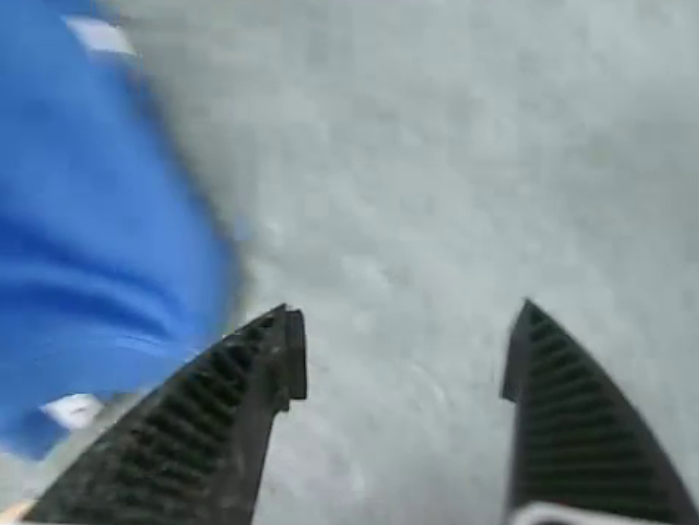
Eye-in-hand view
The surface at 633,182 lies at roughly 24 centimeters from the camera.
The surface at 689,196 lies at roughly 24 centimeters from the camera.
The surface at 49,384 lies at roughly 26 centimeters from the camera.
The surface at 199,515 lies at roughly 8 centimeters from the camera.
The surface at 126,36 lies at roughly 22 centimeters from the camera.
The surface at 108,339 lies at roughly 25 centimeters from the camera.
